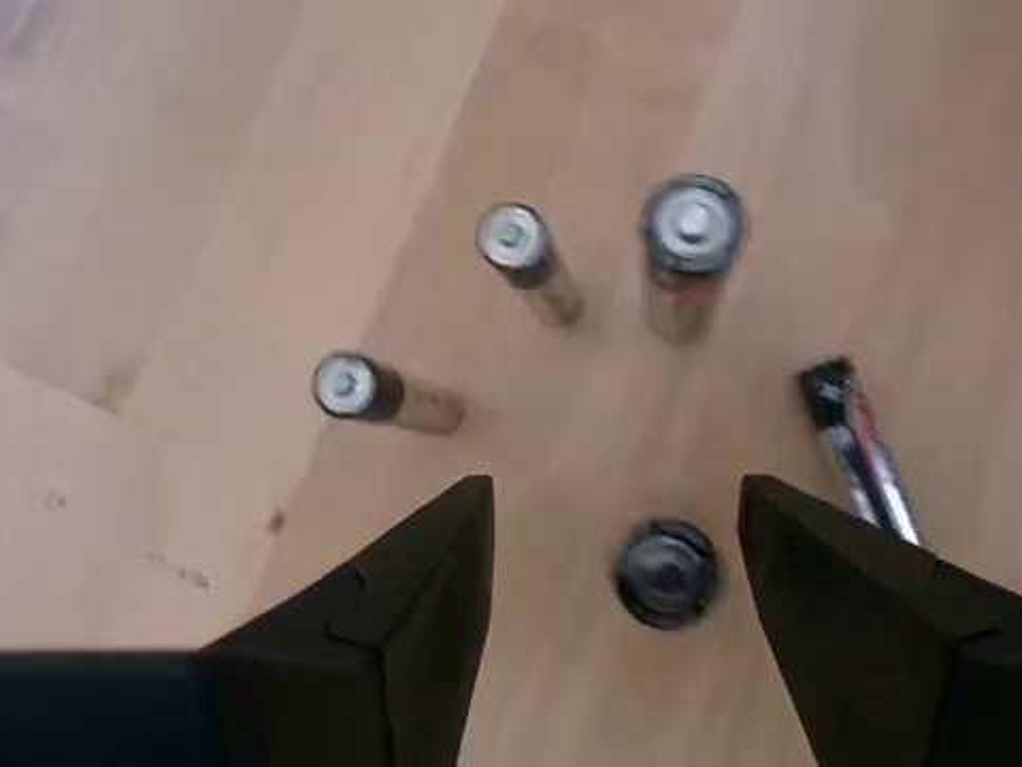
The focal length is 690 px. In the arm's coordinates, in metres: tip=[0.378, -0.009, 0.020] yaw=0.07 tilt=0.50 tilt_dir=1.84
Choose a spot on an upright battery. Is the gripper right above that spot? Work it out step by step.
Upright battery: at (663, 572)
Where the gripper would land: (632, 506)
Error right in the picture ≈ 0.004 m
Error up in the picture ≈ -0.007 m
Picture right, in the arm's axes = (cos(yaw), sin(yaw)) = (cos(0.07), sin(0.07)) = (0.998, 0.070)
Picture up, in the arm's axes = (-sin(yaw), cos(yaw)) = (-0.070, 0.998)
Move = error right × picture right + error up × picture up = 0.004 × (0.998, 0.070) + (-0.007) × (-0.070, 0.998) = (0.004, -0.007) m
New position = tip + move = (0.378, -0.009) + (0.004, -0.007) = (0.382, -0.016) m
Distance to move = √(0.004² + (-0.007)²) = 0.008 m
Lined up (within 0.02 m)? 0.008 < 0.02, so yes
